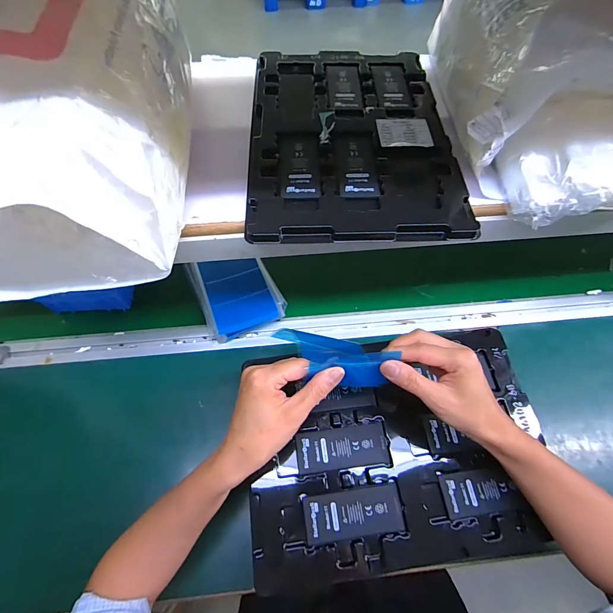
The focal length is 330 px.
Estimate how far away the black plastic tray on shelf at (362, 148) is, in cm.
40.2
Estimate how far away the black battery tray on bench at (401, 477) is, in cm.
38.0
